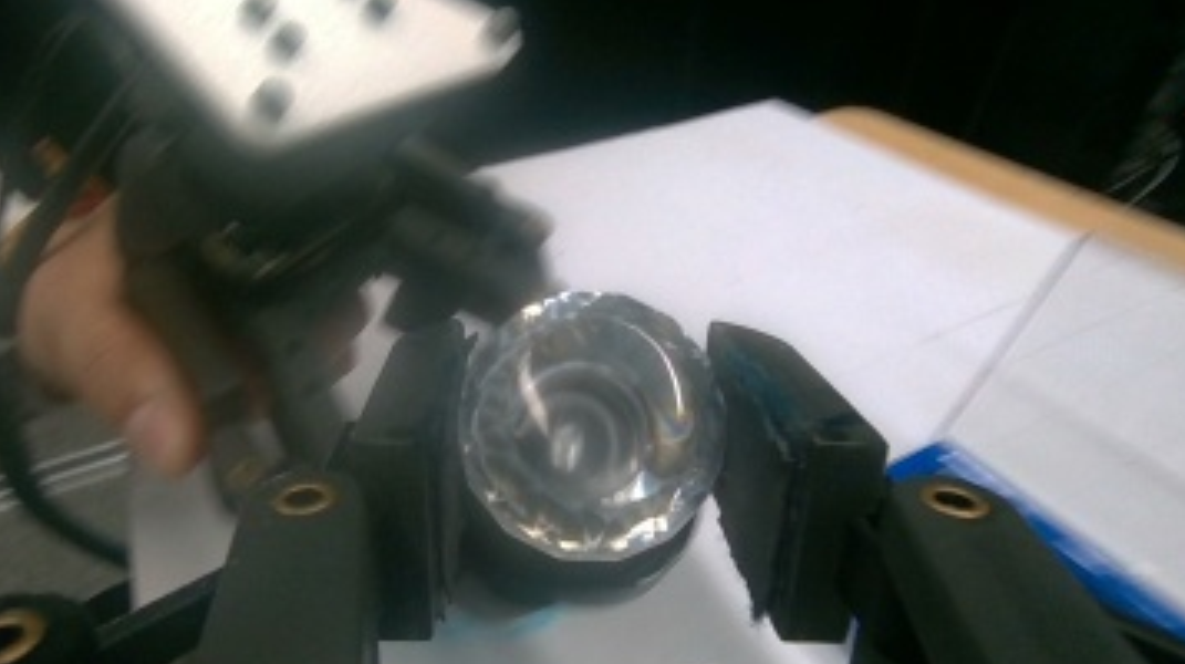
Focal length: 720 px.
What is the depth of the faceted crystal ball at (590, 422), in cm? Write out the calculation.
True span ≈ 3.2 cm
Opposite edges: (590, 293), (590, 559)
Span in pixels = 559 - 293 = 266 px
Depth = focal length * true span / span in pixels = 720 * 3.2 / 266 = 8.7 cm
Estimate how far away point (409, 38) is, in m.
0.130
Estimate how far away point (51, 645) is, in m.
0.056
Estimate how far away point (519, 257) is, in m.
0.196
